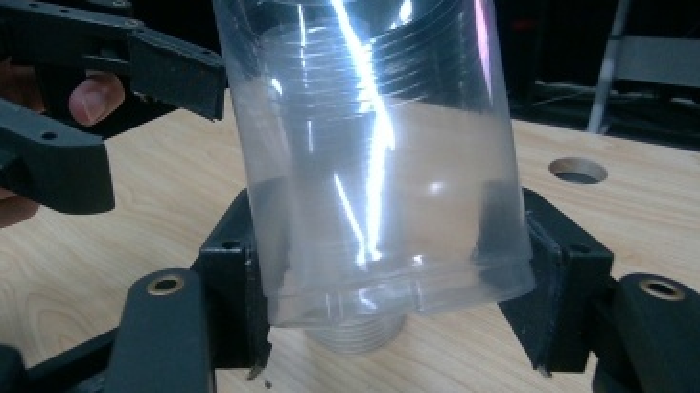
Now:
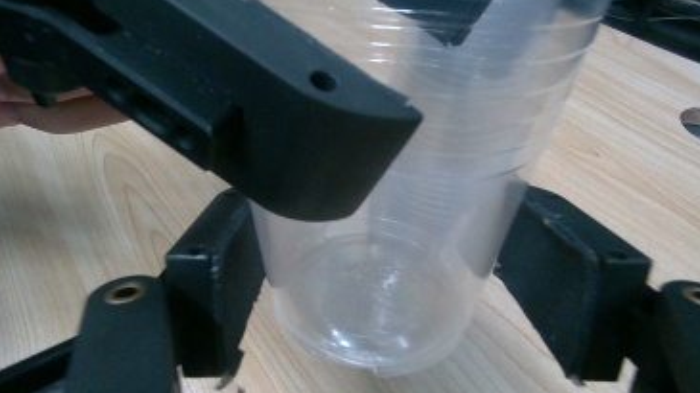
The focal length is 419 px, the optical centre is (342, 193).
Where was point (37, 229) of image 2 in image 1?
out of view
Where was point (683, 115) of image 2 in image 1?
[552, 167]
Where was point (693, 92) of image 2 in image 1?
[554, 148]
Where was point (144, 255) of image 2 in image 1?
out of view
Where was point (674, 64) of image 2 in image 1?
[535, 130]
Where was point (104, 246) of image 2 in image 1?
out of view
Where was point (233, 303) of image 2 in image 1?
on the gripper
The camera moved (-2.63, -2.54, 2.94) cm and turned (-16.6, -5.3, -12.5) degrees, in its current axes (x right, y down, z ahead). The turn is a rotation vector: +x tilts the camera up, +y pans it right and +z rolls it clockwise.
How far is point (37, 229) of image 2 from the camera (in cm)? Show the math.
In image 1: out of view, so can't triangulate
Depth ≈ 26.5 cm
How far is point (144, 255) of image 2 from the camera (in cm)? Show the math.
In image 1: out of view, so can't triangulate
Depth ≈ 25.2 cm
